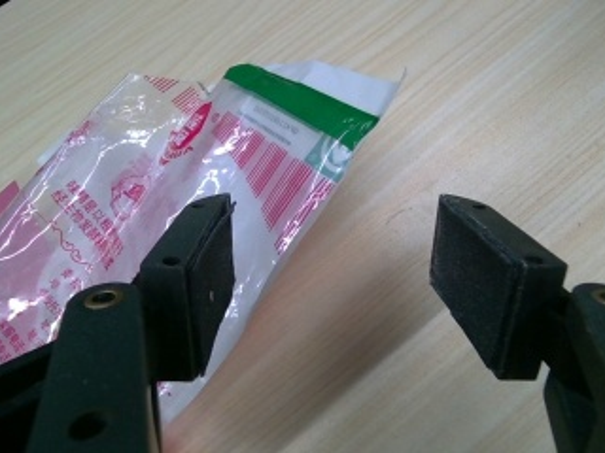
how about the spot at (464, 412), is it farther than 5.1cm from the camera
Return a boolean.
True
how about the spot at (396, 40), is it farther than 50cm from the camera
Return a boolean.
False
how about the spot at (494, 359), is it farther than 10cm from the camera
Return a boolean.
False
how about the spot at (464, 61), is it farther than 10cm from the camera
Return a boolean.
True
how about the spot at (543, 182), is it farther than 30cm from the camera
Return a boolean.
False
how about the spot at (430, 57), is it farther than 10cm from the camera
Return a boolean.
True
